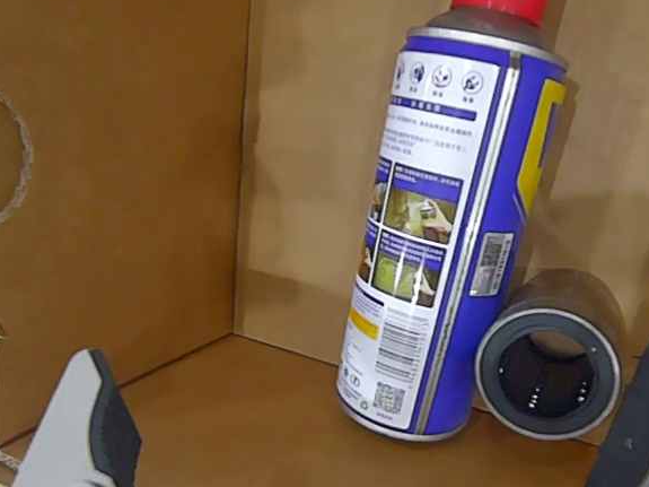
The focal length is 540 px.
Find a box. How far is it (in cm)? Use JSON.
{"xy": [82, 85], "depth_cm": 19.3}
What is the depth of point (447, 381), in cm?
22.0
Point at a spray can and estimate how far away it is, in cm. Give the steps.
Position in the image: (454, 219)
Opposite edges: (377, 166), (536, 199)
Span in the image = √((536 − 377)² + (199 − 166)²) = 162 px
Real span ≈ 6.2 cm
Depth = focal length × real span / span in the image = 540 × 6.2 / 162 = 20.7 cm
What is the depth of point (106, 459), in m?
0.094
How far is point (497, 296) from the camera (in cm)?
21.4
